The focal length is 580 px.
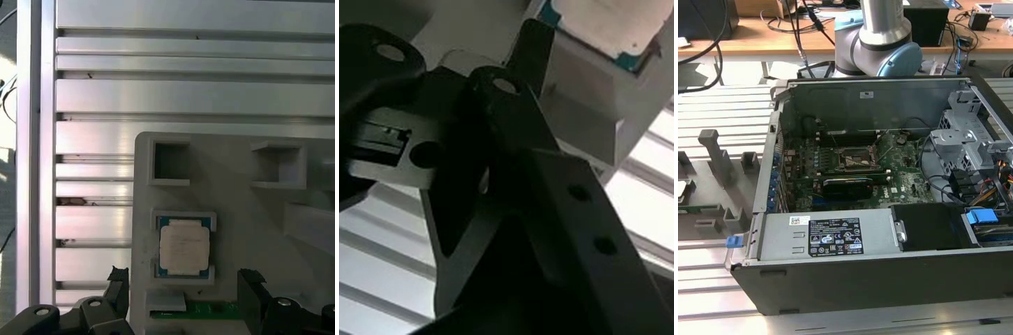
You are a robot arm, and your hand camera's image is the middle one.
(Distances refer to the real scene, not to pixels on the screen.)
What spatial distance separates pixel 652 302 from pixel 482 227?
37mm

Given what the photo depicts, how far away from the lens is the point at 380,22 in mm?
246

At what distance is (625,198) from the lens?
293 millimetres

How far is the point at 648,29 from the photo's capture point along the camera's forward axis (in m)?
0.222

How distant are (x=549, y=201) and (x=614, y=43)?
0.158 meters

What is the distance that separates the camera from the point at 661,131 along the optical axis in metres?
0.269

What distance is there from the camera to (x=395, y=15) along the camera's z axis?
0.830ft

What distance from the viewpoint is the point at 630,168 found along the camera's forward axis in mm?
283

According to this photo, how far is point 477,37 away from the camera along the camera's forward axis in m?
0.253

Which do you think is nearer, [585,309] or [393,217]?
[585,309]

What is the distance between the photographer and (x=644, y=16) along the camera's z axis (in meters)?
0.219

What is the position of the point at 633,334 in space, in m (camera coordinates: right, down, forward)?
(0.015, 0.020, 0.068)

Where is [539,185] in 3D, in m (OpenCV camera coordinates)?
(0.005, 0.003, 0.088)

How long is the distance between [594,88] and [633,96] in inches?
0.72

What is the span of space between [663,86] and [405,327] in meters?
0.221

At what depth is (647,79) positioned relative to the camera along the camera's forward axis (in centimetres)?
23.7

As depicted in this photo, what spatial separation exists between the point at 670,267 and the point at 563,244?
0.826 feet

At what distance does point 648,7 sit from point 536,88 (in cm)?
11.3

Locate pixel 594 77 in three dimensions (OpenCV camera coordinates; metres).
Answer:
(0.039, -0.040, 0.253)
